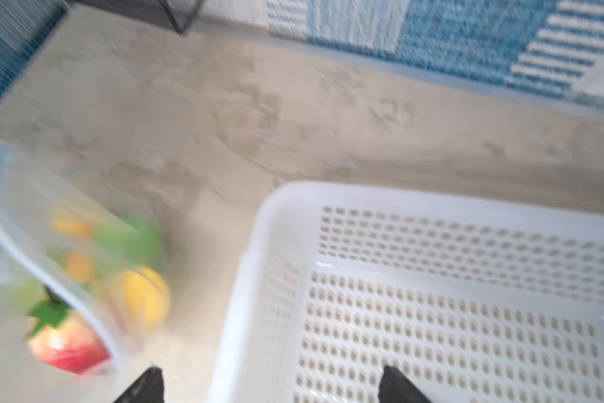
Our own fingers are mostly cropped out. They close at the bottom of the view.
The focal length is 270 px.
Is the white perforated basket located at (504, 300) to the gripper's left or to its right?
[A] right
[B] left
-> [A]
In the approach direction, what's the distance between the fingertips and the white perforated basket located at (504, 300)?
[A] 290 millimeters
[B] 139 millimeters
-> [B]
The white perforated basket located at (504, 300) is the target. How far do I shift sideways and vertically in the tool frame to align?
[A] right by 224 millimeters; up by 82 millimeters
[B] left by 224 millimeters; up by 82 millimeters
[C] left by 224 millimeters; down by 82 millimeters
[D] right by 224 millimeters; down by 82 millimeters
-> [D]
